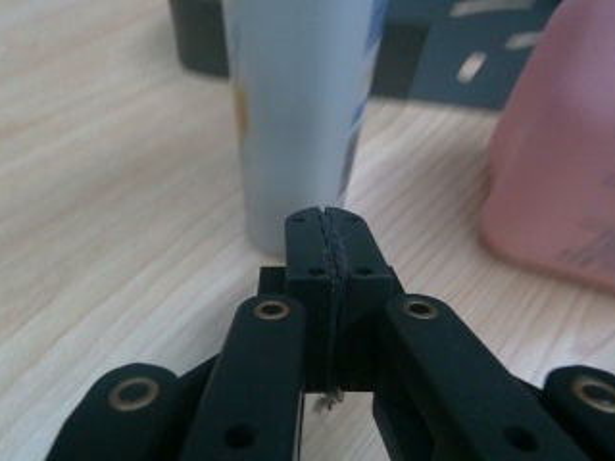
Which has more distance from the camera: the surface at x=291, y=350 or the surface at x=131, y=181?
surface at x=131, y=181
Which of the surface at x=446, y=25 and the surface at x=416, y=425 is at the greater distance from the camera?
surface at x=446, y=25
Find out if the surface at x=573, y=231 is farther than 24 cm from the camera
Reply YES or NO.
NO
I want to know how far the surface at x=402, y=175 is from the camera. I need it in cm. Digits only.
17.7
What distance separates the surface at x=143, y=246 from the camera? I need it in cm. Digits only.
15.0
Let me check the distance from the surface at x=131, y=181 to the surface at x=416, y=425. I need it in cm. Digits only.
14.3
